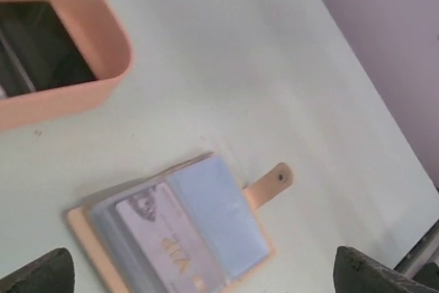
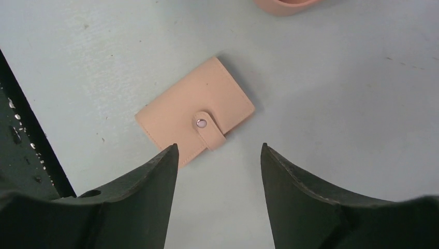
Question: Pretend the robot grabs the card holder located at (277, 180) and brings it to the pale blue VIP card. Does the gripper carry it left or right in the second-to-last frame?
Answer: left

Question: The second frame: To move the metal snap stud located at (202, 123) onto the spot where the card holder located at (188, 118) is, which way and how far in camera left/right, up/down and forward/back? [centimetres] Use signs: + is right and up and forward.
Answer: (-1.4, +0.4, +0.0)

